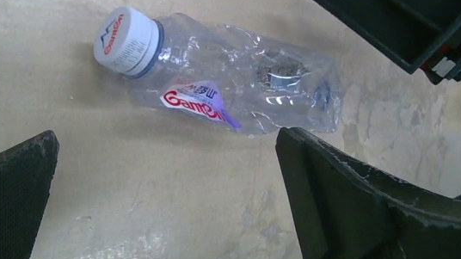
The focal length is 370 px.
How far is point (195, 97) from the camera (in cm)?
20.6
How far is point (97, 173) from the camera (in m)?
0.20
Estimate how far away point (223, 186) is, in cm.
24.1
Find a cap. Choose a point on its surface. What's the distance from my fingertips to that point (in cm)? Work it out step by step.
Where the fingertips would meet: at (173, 135), depth ≈ 14.8 cm
Cap: at (127, 39), depth ≈ 17.1 cm
Ahead = object depth - fingertip depth = 17.1 - 14.8 = 2.3 cm
Right of the fingertips ≈ -2.2 cm
Down from the fingertips ≈ -4.1 cm
Total distance = sqrt(ahead^2 + right^2 + down^2) = sqrt(2.3^2 + (-2.2)^2 + (-4.1)^2) = 5.2 cm
